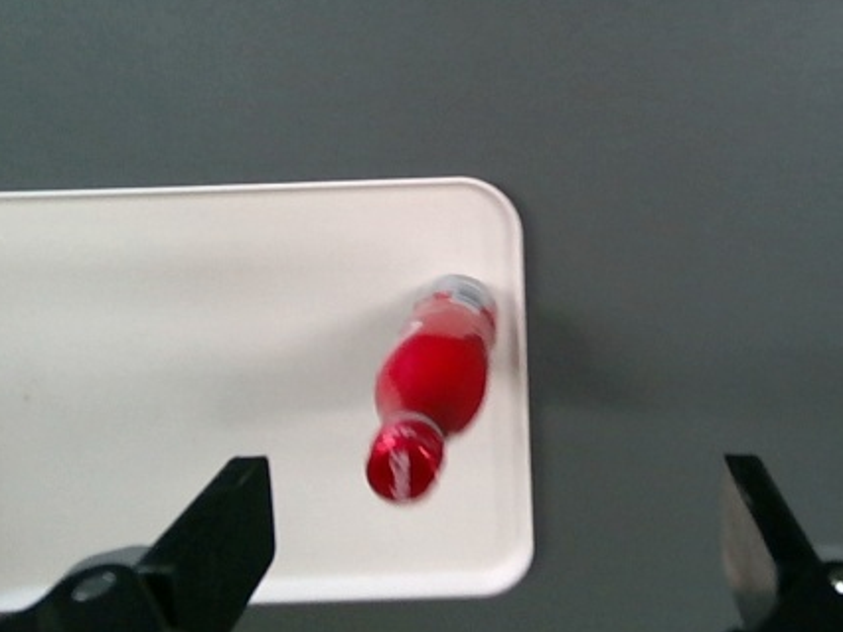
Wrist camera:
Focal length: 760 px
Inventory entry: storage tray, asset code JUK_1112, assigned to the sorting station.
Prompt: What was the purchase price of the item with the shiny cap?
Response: The purchase price cannot be determined from the photo.

Prompt: How far must I push the gripper forward so the fingertips line up with the coke bottle at (435, 382), in millimetres? A rough figure will do. Digits only.
Response: 167

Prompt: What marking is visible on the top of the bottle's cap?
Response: The cap bears pale, script-like lettering.

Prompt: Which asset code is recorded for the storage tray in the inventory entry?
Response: JUK_1112

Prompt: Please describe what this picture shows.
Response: A red bottle stands on a pale tray with rounded corners, which rests on a dark grey surface between two black gripper fingers.

Prompt: How far do the fingertips need to slide left or right to match up with the coke bottle at (435, 382), in millimetres? A rough figure will do. Digits only. Count left as positive.
Response: +34

